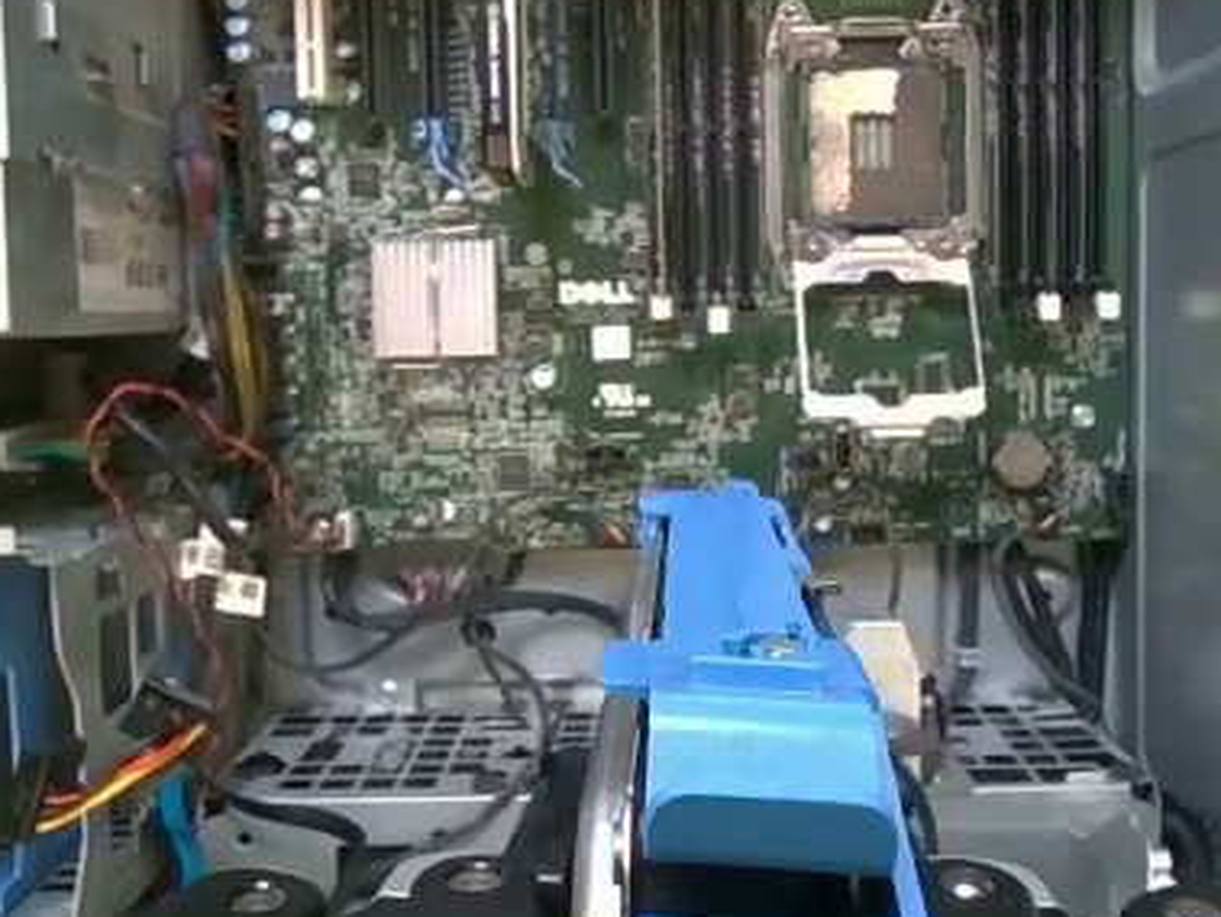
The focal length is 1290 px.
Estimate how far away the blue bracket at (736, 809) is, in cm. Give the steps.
Real size: about 2.0 cm
Opposite edges: (645, 815), (900, 801)
Size in pixels = sqrt((900 - 645)^2 + (815 - 801)^2) = 255 px
Depth = focal length * real size / size in pixels = 1290 * 2.0 / 255 = 10.1 cm
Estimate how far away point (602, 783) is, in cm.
12.1
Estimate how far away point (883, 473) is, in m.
0.47
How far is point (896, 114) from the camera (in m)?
0.45
